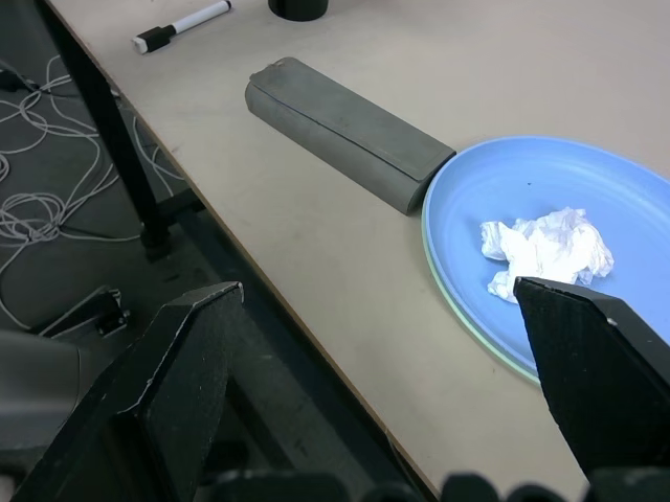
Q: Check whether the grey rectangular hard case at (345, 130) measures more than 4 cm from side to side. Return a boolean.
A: true
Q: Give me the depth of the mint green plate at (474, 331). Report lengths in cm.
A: 20.8 cm.
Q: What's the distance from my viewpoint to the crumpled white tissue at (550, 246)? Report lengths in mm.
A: Maybe 223 mm.
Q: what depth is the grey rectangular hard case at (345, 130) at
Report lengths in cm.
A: That's 27.3 cm.
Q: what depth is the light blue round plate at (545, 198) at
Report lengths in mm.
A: It's roughly 274 mm from the lens.
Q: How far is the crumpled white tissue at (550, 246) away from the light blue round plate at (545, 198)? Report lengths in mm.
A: I get 65 mm.
